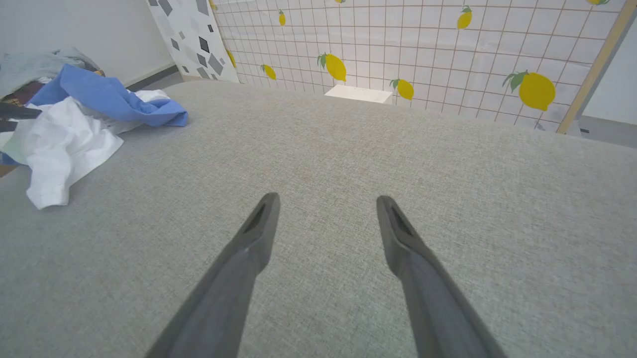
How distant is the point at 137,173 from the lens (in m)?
0.260

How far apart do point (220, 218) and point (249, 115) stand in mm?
178

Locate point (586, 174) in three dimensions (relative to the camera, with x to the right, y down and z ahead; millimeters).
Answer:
(215, -2, 187)

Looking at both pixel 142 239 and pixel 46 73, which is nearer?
pixel 142 239

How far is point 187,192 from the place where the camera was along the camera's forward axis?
0.737 ft

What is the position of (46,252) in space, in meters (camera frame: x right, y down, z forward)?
(-0.238, 0.065, 0.202)

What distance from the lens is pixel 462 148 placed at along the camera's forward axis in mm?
226

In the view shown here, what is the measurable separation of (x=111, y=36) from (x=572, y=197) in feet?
7.148

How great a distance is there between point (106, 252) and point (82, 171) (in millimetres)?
155

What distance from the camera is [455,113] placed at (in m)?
0.736

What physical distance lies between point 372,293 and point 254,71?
46.42 inches

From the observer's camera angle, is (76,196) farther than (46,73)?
No

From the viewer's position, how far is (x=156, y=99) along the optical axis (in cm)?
37.4

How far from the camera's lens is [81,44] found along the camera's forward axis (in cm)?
138.0

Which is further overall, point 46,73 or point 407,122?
point 46,73

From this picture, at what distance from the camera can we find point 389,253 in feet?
0.286

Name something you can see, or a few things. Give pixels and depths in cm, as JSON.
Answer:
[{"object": "garment", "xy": [64, 134], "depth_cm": 27.0}]

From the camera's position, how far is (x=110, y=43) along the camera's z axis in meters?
1.490
